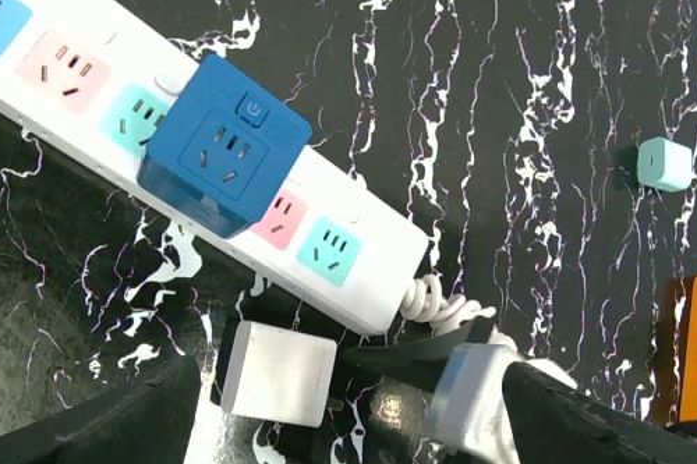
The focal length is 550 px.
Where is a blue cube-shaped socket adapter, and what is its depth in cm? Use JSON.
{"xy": [225, 147], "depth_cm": 24.6}
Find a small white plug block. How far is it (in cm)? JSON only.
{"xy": [278, 379], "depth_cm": 31.5}
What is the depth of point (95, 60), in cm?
27.6
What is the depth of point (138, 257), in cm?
31.1
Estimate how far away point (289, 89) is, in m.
0.358
